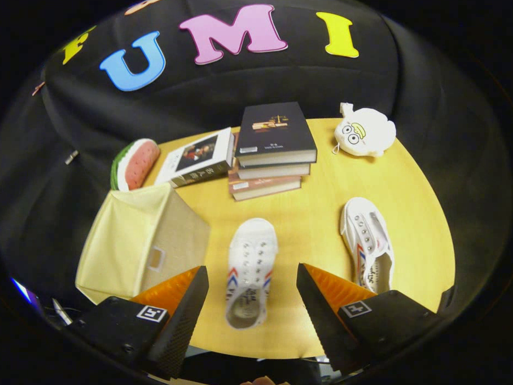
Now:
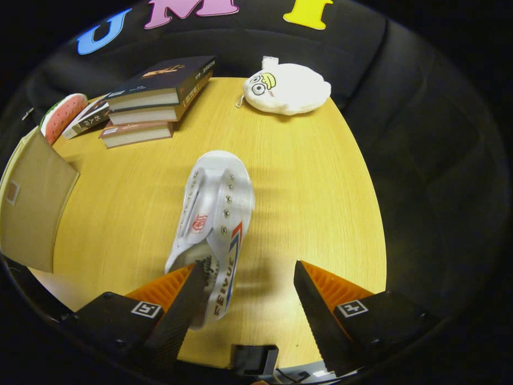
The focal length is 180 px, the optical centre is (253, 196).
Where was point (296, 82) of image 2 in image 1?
[376, 128]
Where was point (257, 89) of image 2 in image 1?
[352, 139]
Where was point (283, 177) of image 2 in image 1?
[392, 209]
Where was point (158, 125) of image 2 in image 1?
[292, 179]
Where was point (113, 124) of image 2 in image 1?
[240, 179]
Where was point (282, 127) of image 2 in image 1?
[372, 167]
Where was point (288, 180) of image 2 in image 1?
[396, 210]
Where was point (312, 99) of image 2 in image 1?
[388, 141]
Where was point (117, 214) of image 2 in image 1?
[284, 259]
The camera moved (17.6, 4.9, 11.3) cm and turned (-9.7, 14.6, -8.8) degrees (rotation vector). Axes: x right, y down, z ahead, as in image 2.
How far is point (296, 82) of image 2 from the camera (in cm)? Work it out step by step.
In image 1: (376, 128)
Lens distortion: too large to triangulate
Depth by eye ≈ 29.8 cm
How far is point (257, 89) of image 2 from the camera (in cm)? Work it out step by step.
In image 1: (352, 139)
Lens distortion: too large to triangulate
Depth by eye ≈ 32.0 cm
